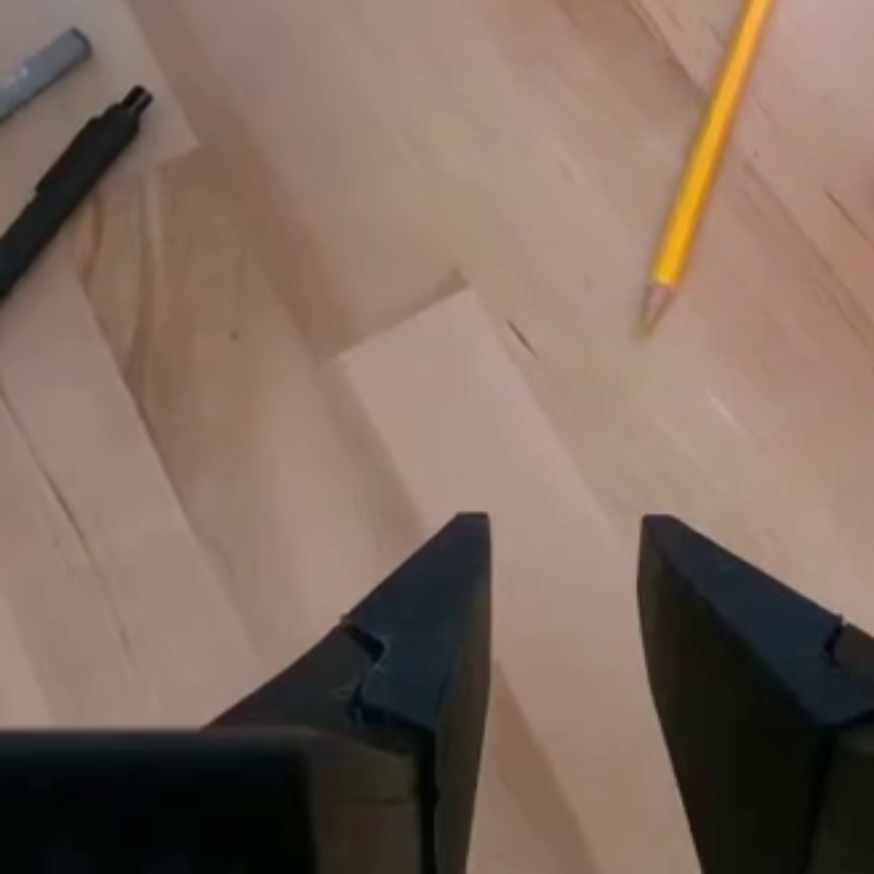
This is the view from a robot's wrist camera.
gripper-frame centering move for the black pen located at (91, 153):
Left 124mm, up 36mm
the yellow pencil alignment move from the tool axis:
Right 55mm, up 45mm
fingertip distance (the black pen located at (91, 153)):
203mm
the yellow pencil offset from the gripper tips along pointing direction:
170mm
